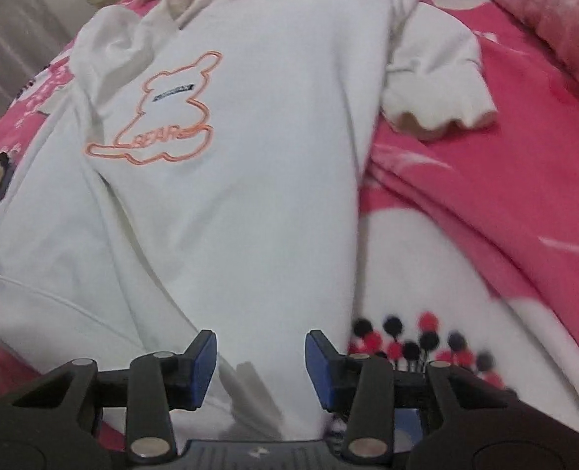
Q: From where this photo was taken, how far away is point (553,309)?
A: I'd say 13.7 cm.
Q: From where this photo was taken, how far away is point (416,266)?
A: I'd say 18.3 cm.
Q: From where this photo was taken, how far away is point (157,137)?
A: I'd say 31.3 cm.
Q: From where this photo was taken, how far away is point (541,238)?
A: I'd say 16.4 cm.
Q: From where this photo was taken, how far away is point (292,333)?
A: I'd say 17.8 cm.
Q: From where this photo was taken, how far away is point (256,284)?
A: I'd say 20.1 cm.
